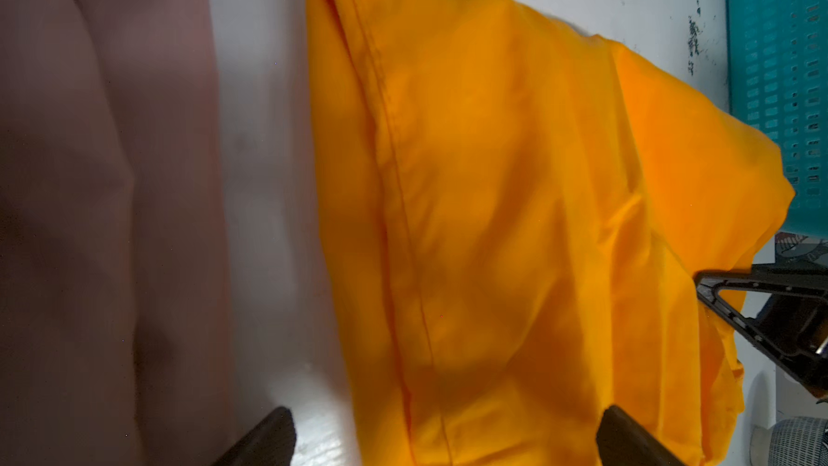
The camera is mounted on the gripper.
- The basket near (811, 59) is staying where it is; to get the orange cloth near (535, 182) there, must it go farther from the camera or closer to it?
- farther
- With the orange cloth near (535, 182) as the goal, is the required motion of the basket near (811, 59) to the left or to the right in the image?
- left
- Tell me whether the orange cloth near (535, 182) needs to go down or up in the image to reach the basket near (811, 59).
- up
